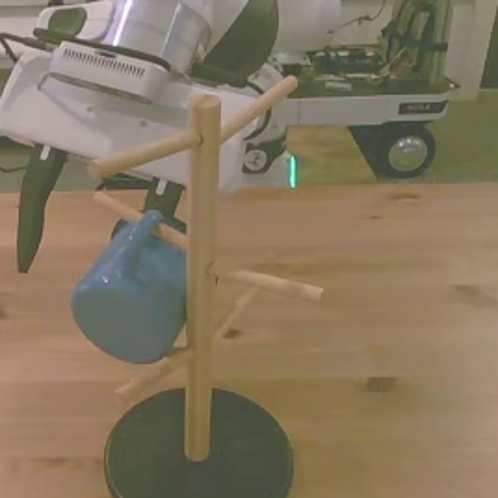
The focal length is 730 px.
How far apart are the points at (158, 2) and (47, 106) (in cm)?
11.7
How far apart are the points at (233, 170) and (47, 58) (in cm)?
17.4
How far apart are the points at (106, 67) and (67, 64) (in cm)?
3.6
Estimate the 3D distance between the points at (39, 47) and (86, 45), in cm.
4.0
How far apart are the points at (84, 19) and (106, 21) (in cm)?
2.1
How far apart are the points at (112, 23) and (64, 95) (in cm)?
6.8
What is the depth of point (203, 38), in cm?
56.5
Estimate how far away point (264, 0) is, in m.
0.66
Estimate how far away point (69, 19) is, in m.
0.57
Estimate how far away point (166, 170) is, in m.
0.54
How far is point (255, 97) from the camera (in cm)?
54.9
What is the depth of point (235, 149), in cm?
53.3
